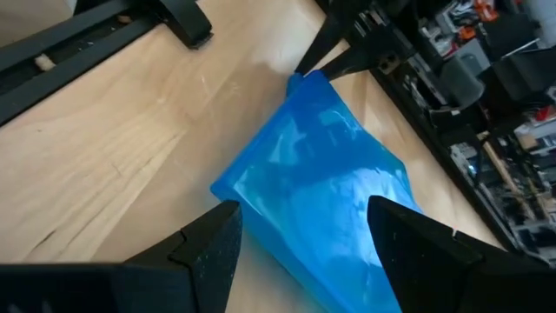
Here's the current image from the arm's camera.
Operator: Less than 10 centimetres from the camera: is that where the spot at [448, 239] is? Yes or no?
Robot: yes
